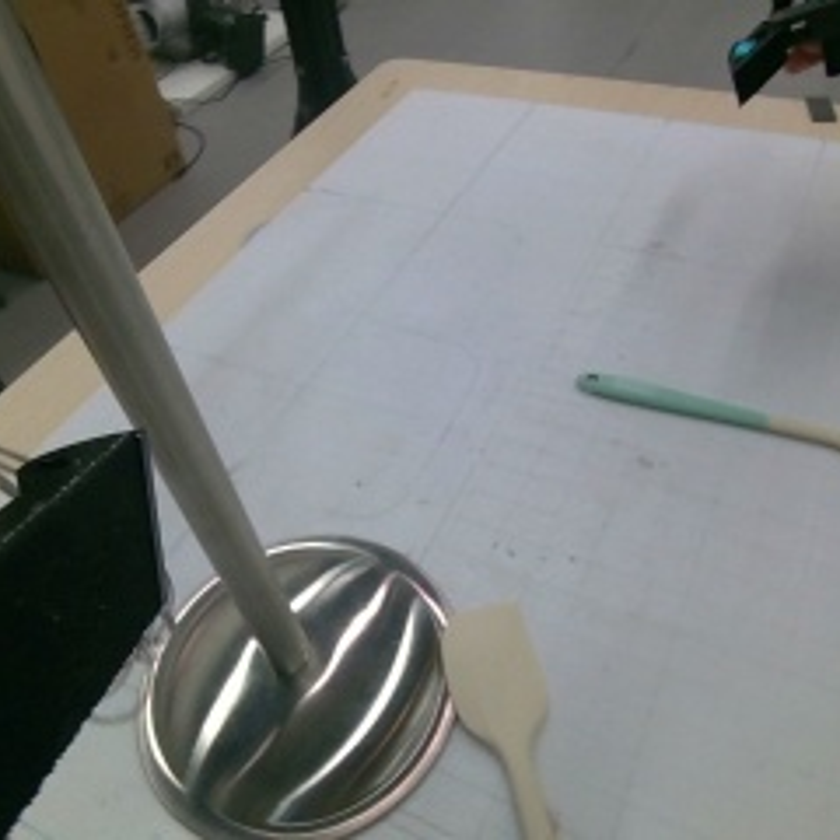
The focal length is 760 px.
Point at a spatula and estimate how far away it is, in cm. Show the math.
Location: (495, 680)
Endpoints: (476, 736), (549, 709)
Span in pixels = √((549 - 476)² + (736 - 709)²) = 78 px
Physical span ≈ 3.3 cm
Depth = focal length × physical span / span in pixels = 760 × 3.3 / 78 = 32.2 cm
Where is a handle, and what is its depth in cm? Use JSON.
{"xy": [621, 390], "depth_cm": 44.1}
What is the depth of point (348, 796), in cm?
30.5
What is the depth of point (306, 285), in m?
0.547
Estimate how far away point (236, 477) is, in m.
0.431
